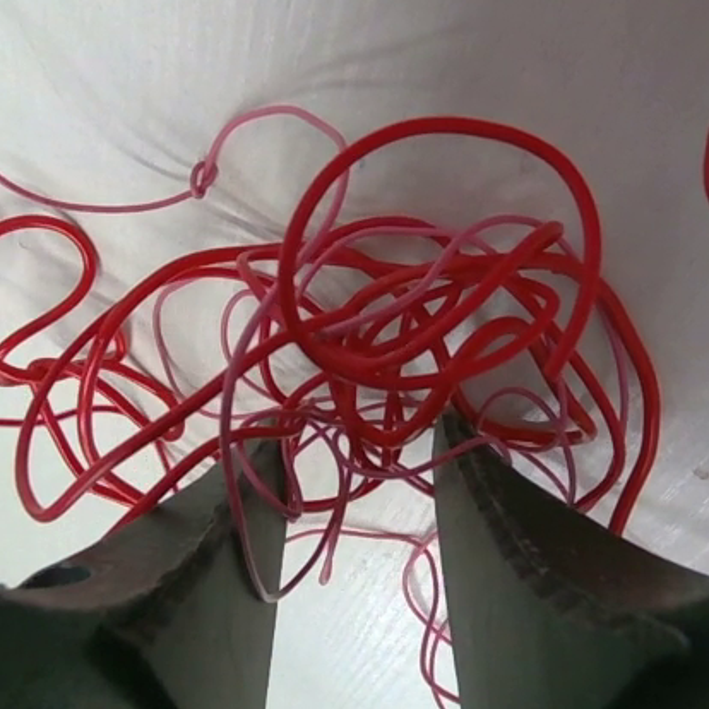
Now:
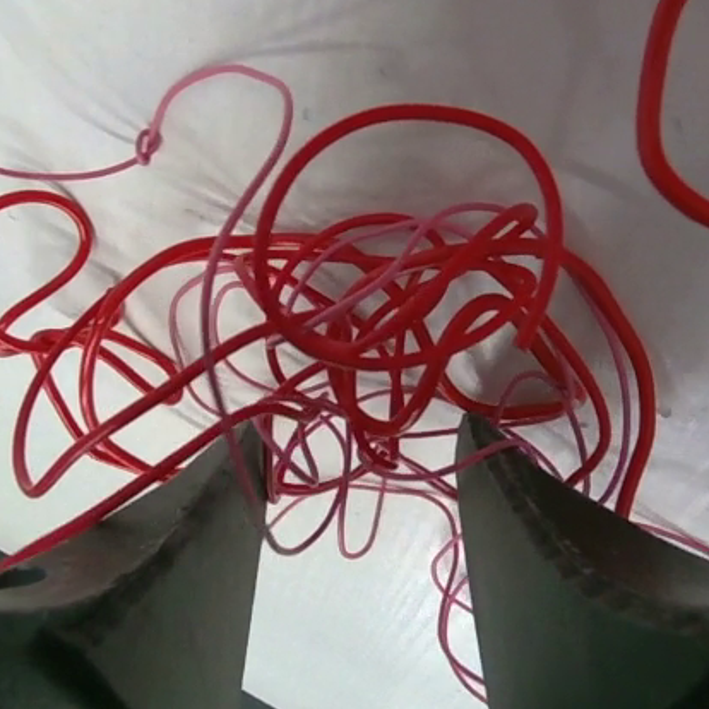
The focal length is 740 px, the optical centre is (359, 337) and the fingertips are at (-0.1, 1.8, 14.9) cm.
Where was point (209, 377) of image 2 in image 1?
[226, 391]
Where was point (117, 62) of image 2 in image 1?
[161, 95]
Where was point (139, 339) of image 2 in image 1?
[138, 369]
